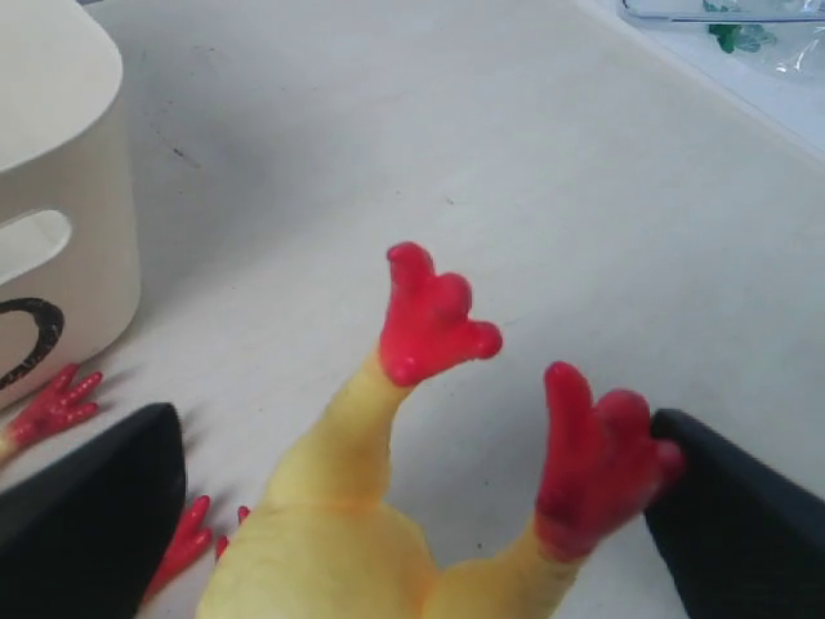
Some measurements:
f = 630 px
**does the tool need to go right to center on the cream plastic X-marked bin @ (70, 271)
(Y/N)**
N.

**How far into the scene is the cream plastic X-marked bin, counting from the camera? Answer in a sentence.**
It's roughly 258mm from the lens.

